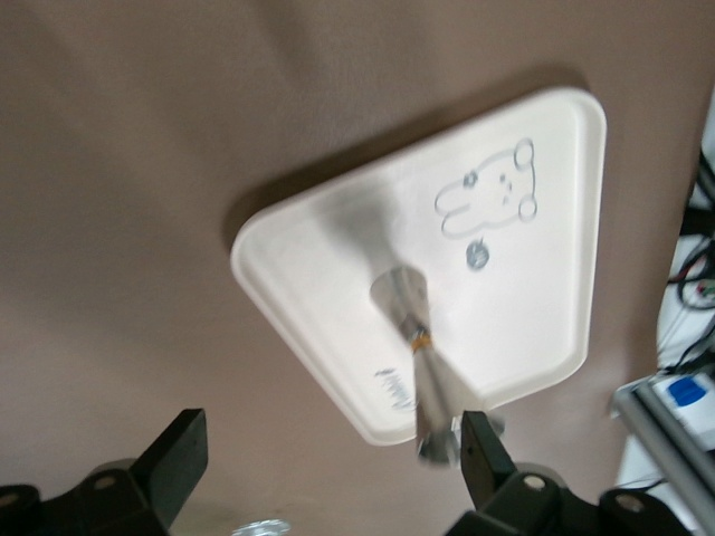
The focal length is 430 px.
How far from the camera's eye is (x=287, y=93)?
19.8 centimetres

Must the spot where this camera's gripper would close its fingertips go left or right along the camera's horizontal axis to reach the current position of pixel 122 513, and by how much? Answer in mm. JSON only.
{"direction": "left", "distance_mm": 40}

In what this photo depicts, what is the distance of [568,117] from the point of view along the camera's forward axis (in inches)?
9.36

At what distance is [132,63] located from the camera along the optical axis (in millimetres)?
176

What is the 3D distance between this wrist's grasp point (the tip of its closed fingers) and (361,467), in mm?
362

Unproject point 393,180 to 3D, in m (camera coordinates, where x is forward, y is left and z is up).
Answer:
(0.241, -0.018, 0.051)

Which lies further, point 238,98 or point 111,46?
point 238,98

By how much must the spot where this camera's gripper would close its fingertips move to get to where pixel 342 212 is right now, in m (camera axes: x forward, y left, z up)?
(0.084, 0.000, 0.097)

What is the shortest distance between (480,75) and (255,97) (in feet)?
0.361

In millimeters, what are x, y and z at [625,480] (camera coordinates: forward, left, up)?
(755, -464, -366)

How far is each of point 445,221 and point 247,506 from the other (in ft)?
1.376

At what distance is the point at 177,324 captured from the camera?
0.921 ft

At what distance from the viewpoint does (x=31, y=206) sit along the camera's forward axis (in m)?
0.208

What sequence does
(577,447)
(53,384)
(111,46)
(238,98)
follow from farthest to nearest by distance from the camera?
(577,447) > (53,384) > (238,98) > (111,46)

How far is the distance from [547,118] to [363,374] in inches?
9.22

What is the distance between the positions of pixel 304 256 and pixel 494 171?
0.123 metres

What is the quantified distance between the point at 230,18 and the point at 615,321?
0.389 metres

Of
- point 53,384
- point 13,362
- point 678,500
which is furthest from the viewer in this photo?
point 678,500

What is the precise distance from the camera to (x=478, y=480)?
0.415 ft

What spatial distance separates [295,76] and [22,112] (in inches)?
4.53

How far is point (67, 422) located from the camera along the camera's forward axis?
12.73 inches

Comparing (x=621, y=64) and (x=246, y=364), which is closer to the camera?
(x=621, y=64)

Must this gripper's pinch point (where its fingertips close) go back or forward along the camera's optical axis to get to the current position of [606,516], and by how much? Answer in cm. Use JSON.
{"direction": "back", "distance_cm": 7.0}

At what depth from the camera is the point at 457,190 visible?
25.6 cm

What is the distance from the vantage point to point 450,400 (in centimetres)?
21.7

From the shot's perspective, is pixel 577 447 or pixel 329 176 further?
pixel 577 447

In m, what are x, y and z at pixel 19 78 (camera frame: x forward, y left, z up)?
(0.172, 0.137, 0.078)
